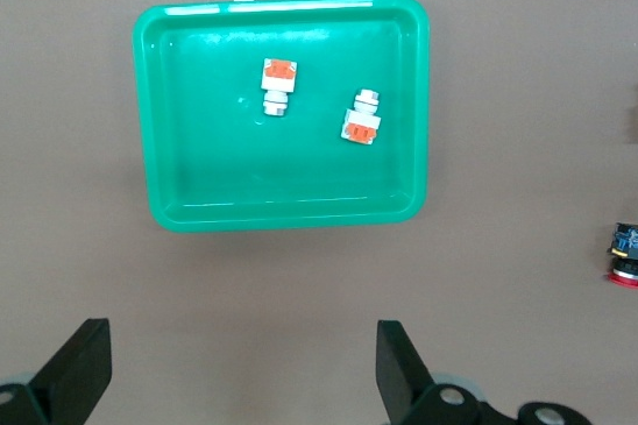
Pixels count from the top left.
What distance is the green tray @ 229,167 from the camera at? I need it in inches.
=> ~22.1 inches.
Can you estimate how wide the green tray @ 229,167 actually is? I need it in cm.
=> ~32.8 centimetres.
